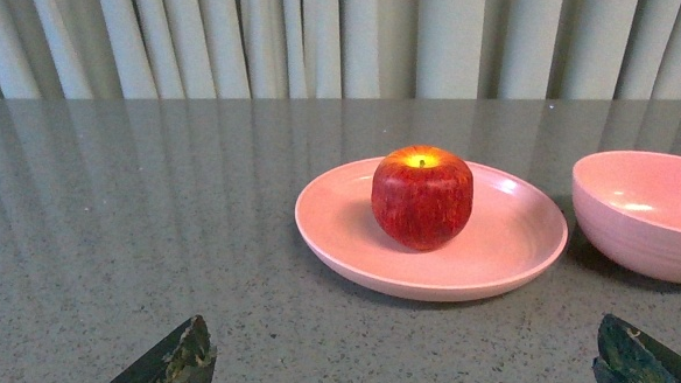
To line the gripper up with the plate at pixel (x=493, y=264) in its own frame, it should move 0.089 m to the right and 0.116 m down.
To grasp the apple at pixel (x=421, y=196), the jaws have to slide right.
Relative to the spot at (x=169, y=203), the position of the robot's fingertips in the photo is lower.
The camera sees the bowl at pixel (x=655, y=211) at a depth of 0.371 m.
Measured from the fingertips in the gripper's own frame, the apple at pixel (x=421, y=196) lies 0.035 m to the right, 0.065 m down and 0.190 m forward.
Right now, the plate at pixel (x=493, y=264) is 0.238 m from the gripper tips.
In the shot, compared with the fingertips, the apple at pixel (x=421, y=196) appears higher.
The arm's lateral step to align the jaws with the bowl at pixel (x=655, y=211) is 0.235 m to the right.
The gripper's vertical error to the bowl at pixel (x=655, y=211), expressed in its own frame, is 0.108 m down.
